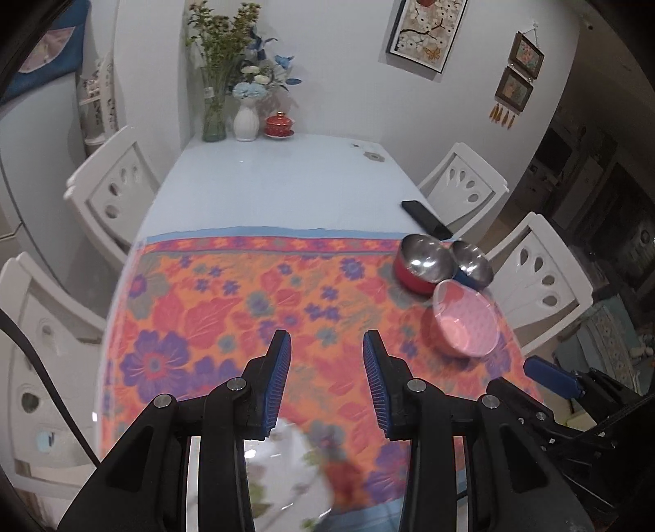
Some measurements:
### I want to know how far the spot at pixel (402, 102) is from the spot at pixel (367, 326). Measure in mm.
Close to 963 millimetres.

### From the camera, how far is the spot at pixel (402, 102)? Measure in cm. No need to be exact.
The camera is 84 centimetres from the spot at pixel (402, 102).

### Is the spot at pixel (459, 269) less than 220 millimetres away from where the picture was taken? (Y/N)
N.

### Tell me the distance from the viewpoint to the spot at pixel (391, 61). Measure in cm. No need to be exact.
Roughly 69 centimetres from the viewpoint.

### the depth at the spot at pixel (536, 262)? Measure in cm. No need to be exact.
Depth: 60 centimetres.

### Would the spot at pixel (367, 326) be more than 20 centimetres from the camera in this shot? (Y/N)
Y.

